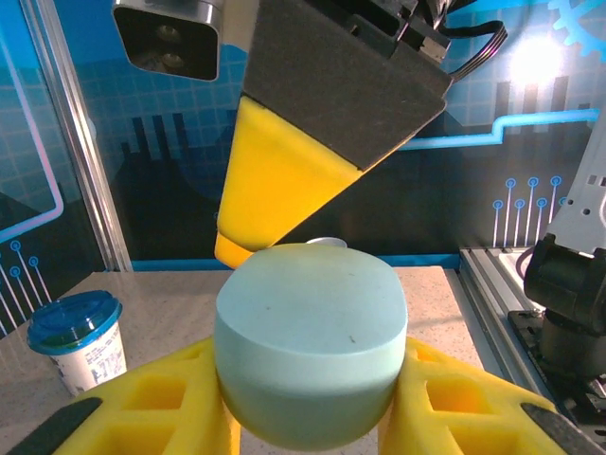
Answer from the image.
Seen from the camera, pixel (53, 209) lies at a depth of 0.682 metres.
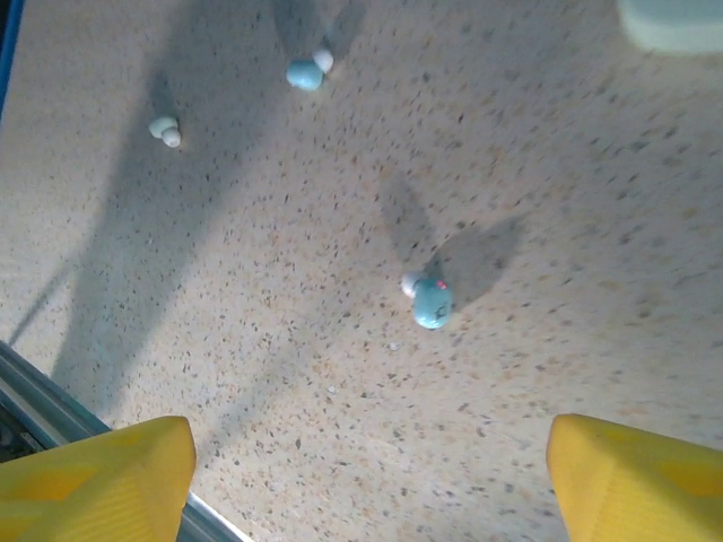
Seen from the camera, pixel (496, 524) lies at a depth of 0.173 metres.
